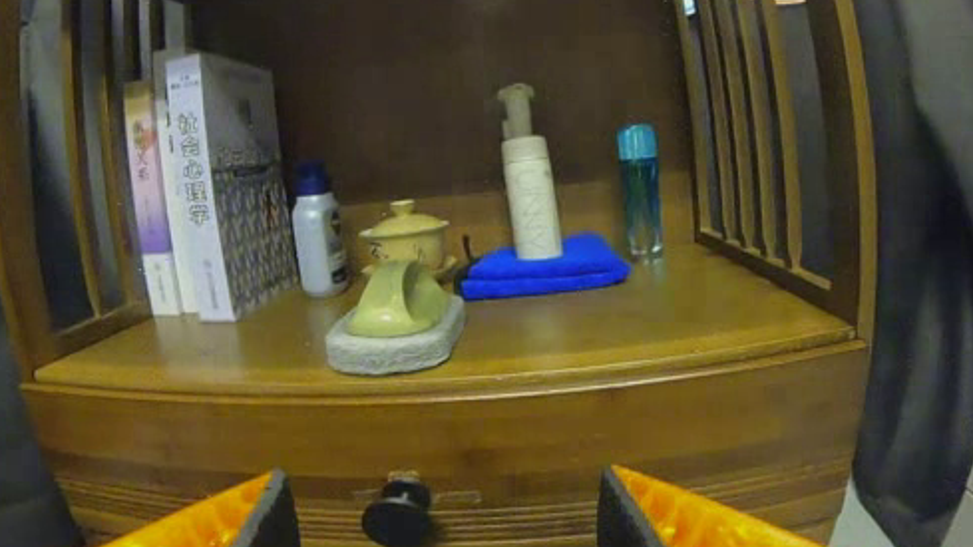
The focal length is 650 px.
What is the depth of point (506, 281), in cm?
53.5
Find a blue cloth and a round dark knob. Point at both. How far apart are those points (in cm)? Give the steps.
Blue cloth: at (504, 275), depth ~ 54.1 cm
Round dark knob: at (396, 524), depth ~ 32.5 cm
Offset in the image plane ~ 15.9 cm
Depth offset = 54.1 - 32.5 = 21.6 cm
Distance = sqrt(offset in the image plane**2 + depth offset**2) = sqrt(15.9**2 + 21.6**2) = 26.8 cm
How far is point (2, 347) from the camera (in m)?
0.87
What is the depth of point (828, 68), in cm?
31.1
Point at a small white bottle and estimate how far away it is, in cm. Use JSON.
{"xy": [317, 211], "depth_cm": 58.9}
